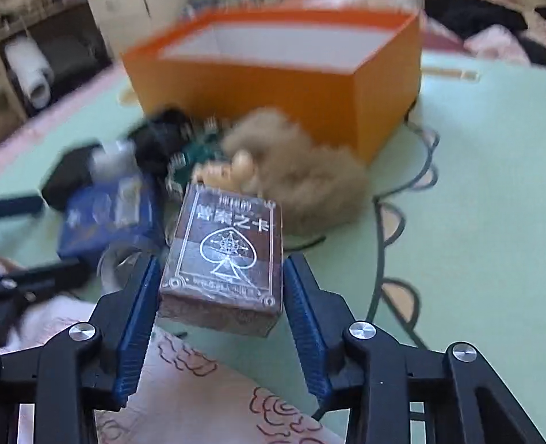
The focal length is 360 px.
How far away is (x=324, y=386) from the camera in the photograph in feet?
0.23

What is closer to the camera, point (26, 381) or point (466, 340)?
point (26, 381)

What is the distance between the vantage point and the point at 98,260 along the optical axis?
0.642 feet

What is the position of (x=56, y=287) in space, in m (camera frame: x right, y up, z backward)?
(-0.128, -0.043, -0.181)

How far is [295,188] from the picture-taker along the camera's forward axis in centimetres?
19.1

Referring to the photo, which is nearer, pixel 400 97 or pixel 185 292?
pixel 185 292

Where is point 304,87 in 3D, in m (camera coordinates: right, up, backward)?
(0.021, 0.081, -0.205)

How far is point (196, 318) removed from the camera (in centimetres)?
10.8

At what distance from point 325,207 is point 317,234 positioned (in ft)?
0.06

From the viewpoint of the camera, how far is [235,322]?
0.359ft

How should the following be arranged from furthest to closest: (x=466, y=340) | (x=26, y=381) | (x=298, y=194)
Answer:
(x=298, y=194), (x=466, y=340), (x=26, y=381)

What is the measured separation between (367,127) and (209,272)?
15.6cm

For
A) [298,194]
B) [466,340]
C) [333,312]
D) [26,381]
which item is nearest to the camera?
[26,381]

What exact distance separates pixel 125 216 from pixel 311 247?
114mm

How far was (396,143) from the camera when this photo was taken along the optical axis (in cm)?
25.7

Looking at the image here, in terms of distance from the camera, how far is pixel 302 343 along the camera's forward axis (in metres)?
0.09

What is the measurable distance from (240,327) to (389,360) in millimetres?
55

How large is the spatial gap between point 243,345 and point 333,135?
0.14m

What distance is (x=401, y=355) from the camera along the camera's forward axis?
73 millimetres

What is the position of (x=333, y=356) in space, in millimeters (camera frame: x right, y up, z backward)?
(15, -31, -76)

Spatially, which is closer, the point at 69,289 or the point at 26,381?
the point at 26,381

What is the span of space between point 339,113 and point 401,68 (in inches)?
3.34

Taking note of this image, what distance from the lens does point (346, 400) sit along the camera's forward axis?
71mm
